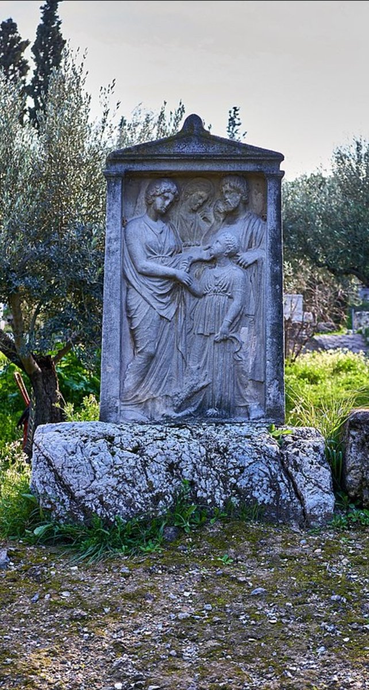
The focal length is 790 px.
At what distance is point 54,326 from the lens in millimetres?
8852

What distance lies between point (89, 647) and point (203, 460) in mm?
1948

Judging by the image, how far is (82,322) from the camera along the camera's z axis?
352 inches

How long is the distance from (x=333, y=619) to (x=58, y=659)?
1.55 m

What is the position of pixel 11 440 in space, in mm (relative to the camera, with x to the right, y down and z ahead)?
(-2258, 1243, 10312)

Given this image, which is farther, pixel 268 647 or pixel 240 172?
pixel 240 172

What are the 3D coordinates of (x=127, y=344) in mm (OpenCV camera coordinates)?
(-483, -2, 6664)

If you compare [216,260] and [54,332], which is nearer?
[216,260]

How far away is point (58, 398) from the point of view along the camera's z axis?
9797 mm

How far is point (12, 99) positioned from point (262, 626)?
745 centimetres

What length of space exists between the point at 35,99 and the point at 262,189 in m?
8.22

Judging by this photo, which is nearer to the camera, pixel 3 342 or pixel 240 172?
pixel 240 172

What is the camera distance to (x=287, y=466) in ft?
19.5

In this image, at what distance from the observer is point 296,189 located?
619 inches

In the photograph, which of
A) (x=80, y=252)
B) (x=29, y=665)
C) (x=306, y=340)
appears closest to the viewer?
(x=29, y=665)

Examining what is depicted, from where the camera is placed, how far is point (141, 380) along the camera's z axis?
6.64 meters

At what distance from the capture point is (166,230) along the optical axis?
6766 millimetres

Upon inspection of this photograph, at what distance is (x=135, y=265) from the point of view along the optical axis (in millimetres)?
6660

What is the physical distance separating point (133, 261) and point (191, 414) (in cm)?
139

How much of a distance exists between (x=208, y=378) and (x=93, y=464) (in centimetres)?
137

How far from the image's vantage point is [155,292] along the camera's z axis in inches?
262

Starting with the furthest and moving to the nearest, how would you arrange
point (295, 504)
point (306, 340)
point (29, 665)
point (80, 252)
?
point (306, 340) > point (80, 252) > point (295, 504) > point (29, 665)

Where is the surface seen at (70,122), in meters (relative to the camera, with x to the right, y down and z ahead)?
(-1.39, -2.72, 9.64)
